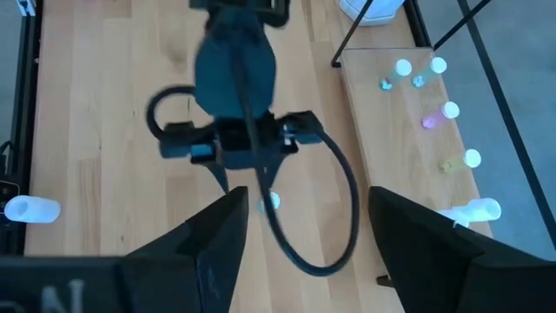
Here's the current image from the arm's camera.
[request] If the white bottle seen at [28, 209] were picked up and set down at the white ribbed cap seen at [450, 109], which way would it have moved across the image: left or right?
[reply] Right
[request] relative to the white ribbed cap seen at [450, 109], is the white bottle down or up in the photo
[reply] Down
